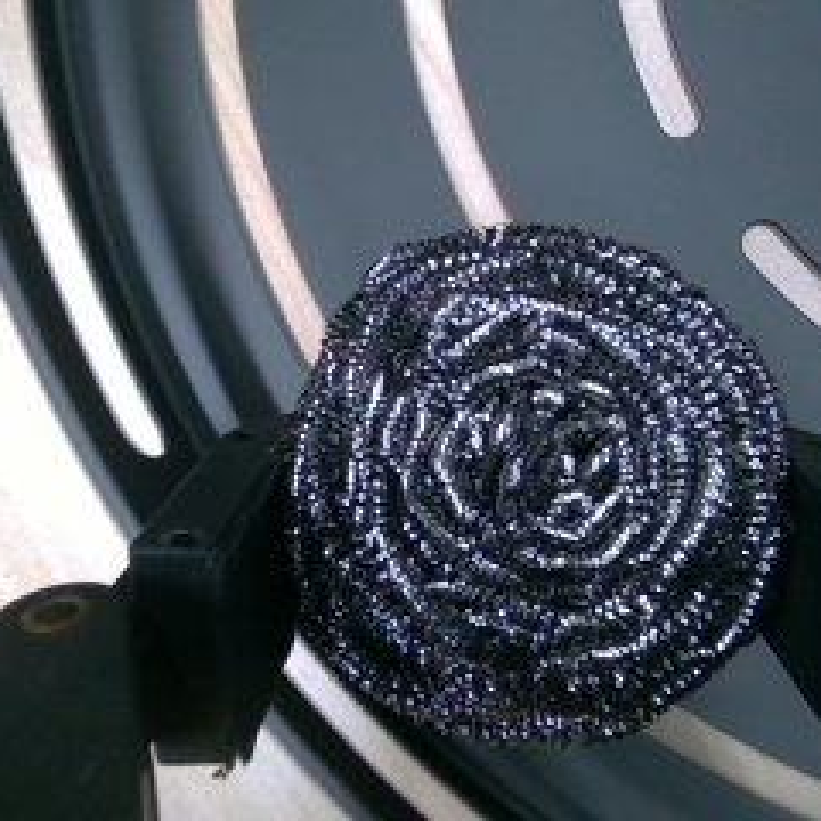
The round steel scouring ball lands on which side, left or right, if the image is flipped top-to-bottom?
[a] right
[b] left
[a]
Within the frame, could more equal-width items be lined up side by side to the right of the round steel scouring ball than to its left?
[a] yes
[b] no
[b]
